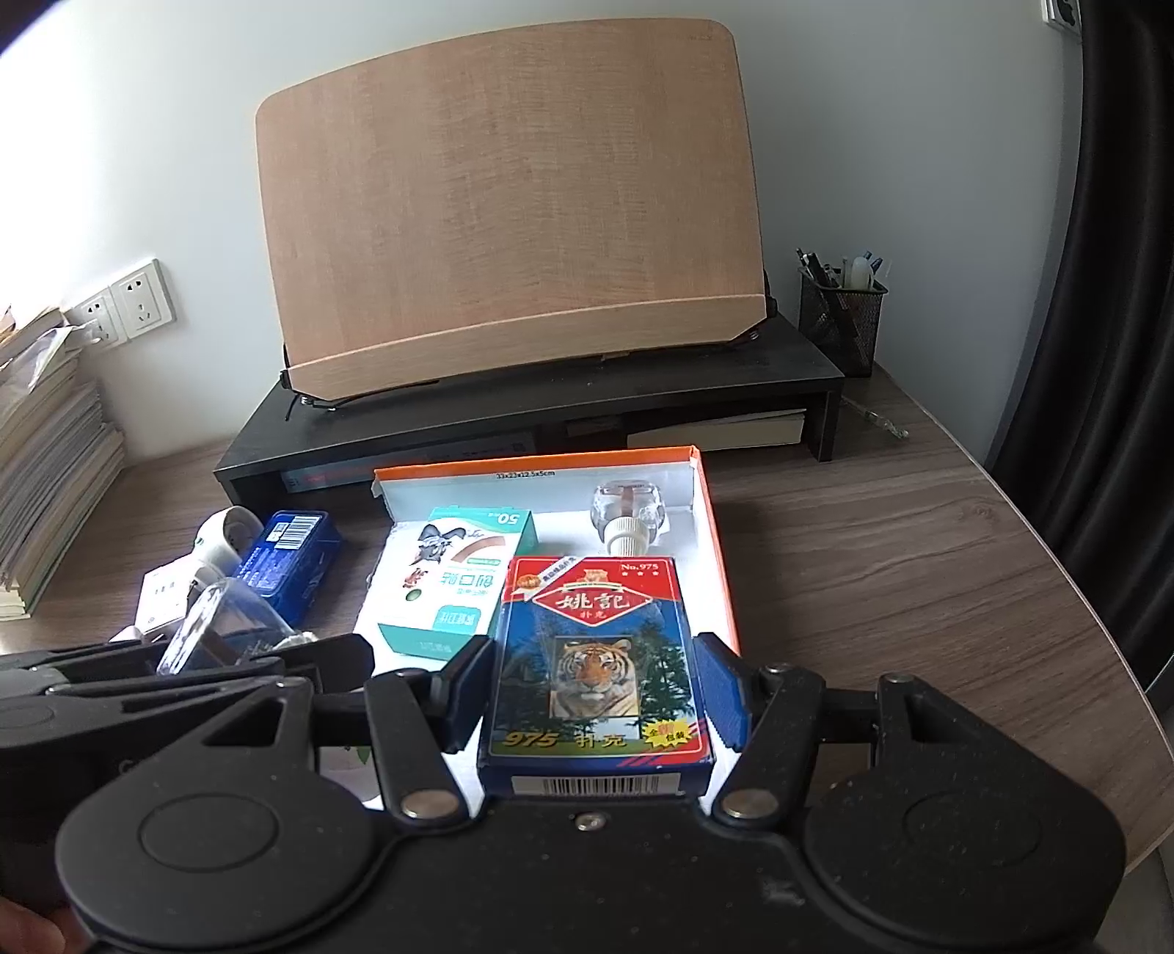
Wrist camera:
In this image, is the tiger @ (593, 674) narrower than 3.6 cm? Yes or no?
Yes
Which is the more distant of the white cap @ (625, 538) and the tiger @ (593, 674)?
white cap
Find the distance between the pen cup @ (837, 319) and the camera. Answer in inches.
18.9
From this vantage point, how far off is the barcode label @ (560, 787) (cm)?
10.9
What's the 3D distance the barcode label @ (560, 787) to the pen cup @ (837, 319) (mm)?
517
